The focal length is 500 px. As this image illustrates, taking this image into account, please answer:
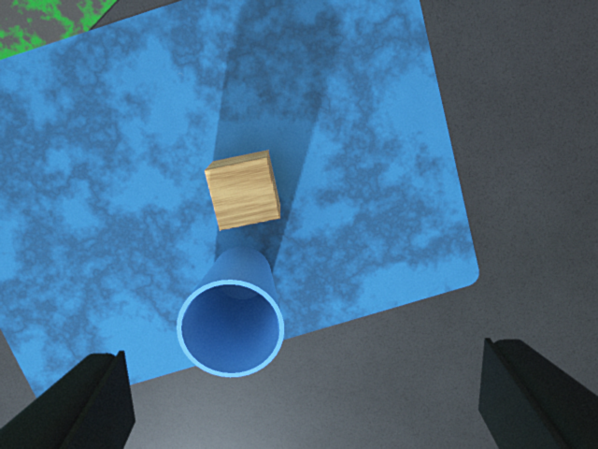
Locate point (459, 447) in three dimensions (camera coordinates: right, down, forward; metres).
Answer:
(0.153, 0.213, 0.483)

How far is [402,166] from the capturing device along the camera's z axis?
408mm

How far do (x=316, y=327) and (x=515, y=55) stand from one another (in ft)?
0.896

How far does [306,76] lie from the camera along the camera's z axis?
15.21 inches

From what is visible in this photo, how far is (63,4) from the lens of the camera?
118.0 centimetres

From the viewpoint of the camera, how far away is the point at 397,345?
452 mm

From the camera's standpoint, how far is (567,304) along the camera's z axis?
447 millimetres

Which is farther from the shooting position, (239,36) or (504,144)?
(504,144)

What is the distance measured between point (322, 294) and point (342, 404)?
0.368 ft

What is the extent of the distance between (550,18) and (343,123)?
17.4 centimetres

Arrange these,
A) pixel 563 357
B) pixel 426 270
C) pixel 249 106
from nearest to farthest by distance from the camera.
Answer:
pixel 249 106 < pixel 426 270 < pixel 563 357

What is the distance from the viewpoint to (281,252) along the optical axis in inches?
16.67

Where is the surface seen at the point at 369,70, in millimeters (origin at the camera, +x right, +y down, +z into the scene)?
(54, -118, 387)

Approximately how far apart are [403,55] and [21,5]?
114.1cm

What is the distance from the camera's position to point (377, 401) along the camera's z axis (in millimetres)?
466

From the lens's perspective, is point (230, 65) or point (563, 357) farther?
point (563, 357)

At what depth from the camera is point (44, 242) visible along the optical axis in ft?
1.359
